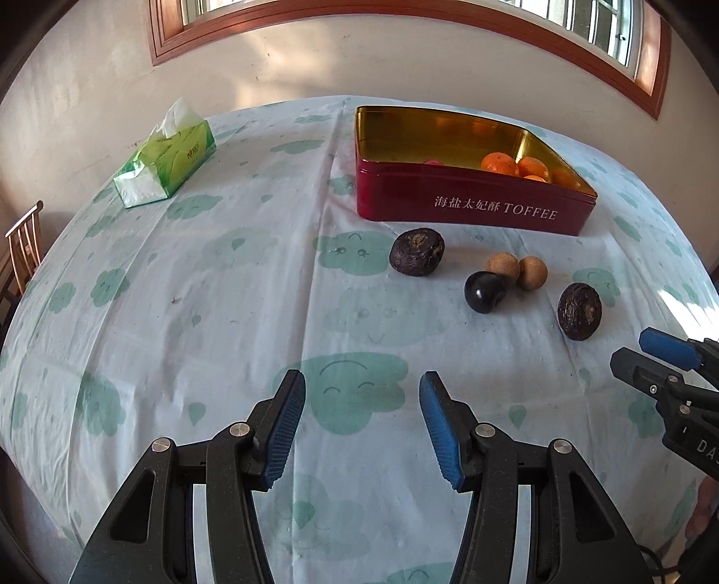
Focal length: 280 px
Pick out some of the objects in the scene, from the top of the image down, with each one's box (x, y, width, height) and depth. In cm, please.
- green tissue pack: [113, 99, 103, 109]; 24.2 cm
- red rectangular tin box: [355, 106, 242, 129]; 17.3 cm
- orange tangerine: [480, 152, 39, 25]; 22.9 cm
- orange tangerine: [518, 156, 32, 25]; 24.3 cm
- dark brown dried fruit: [389, 228, 56, 48]; 16.4 cm
- brown longan fruit: [485, 252, 35, 32]; 15.8 cm
- brown longan fruit: [517, 256, 31, 35]; 15.7 cm
- shiny black round fruit: [464, 271, 43, 43]; 15.0 cm
- dark brown dried fruit: [557, 283, 45, 58]; 13.6 cm

